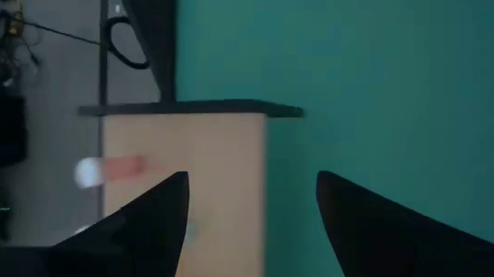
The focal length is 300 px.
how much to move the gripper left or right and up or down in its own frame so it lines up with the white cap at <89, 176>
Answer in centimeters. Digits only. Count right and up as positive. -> [-13, -7]
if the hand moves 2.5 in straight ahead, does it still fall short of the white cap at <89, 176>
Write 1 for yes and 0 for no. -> 1
